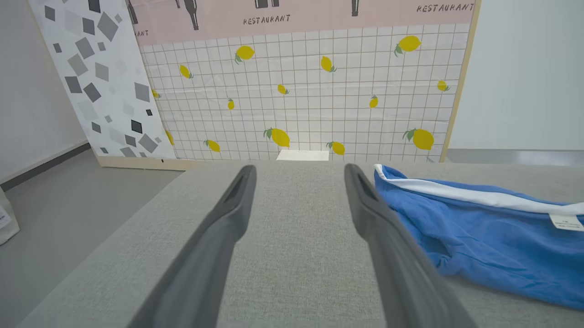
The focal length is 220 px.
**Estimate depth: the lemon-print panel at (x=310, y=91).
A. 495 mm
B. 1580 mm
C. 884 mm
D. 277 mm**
C

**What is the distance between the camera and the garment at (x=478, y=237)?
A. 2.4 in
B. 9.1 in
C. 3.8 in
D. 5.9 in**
B

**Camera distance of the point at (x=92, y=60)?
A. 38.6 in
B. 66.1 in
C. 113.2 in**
A

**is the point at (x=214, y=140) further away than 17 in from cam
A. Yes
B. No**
A

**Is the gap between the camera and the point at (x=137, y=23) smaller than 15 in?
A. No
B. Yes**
A

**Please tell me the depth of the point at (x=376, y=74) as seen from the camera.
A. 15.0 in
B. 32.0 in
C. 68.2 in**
B

